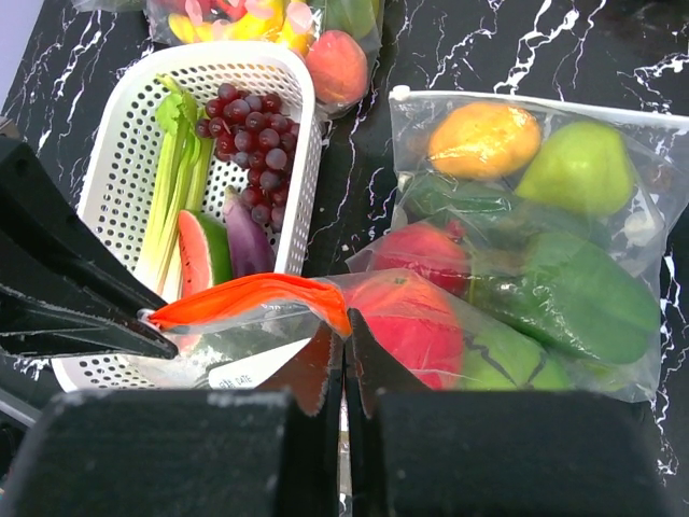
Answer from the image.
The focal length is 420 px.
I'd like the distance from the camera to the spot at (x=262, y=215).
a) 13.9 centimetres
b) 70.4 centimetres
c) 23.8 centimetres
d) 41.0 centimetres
d
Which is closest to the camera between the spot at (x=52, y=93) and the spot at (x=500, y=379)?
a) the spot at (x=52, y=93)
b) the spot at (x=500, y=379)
b
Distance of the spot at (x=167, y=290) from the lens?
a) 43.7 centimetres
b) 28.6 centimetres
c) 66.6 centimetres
a
